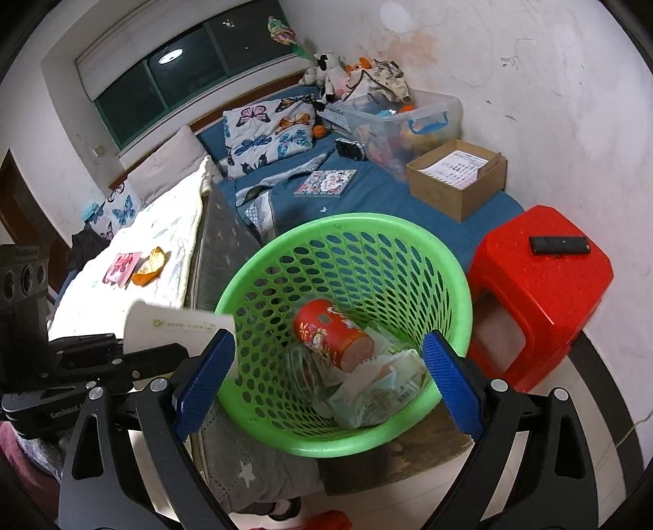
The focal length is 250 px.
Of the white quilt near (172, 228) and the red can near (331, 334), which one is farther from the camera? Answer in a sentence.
The white quilt, it's more distant.
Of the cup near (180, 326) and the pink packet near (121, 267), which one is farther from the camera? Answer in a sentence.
The pink packet, it's more distant.
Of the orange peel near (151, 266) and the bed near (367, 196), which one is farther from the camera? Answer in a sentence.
The bed, it's more distant.
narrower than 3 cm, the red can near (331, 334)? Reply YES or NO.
NO
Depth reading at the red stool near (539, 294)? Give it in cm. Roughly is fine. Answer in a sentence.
It's about 32 cm away.
